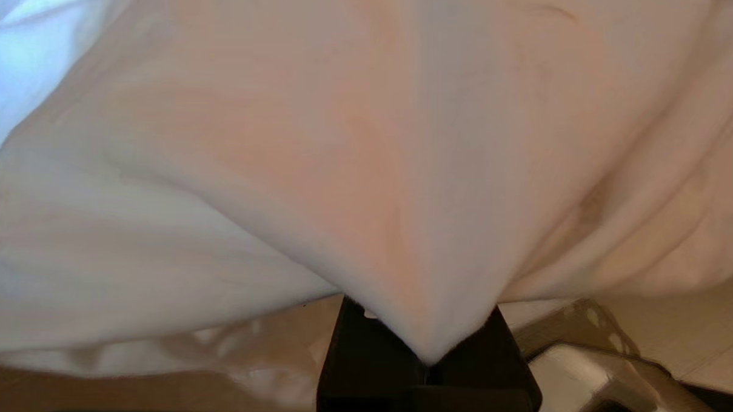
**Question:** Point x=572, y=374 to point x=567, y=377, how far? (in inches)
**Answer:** 0.4 inches

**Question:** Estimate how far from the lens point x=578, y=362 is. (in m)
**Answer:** 0.531 meters

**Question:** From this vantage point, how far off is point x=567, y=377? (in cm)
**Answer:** 52.4 centimeters

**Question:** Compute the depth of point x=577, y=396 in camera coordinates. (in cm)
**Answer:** 51.4 centimeters

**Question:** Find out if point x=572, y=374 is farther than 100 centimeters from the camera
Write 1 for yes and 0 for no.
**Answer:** 0

